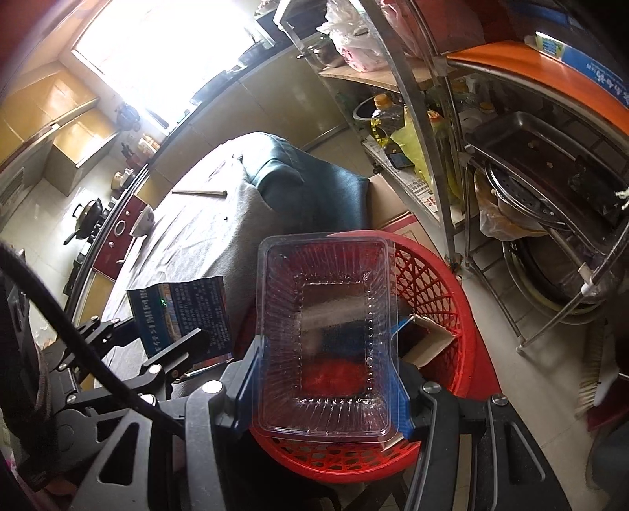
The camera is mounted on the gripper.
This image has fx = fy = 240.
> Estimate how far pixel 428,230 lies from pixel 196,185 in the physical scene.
749 millimetres
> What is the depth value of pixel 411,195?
689 millimetres
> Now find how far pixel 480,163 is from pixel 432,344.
338 millimetres
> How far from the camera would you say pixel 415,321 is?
178 millimetres
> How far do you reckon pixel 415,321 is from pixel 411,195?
626 millimetres
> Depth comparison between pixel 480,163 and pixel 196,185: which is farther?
pixel 196,185
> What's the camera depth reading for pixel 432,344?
177 millimetres
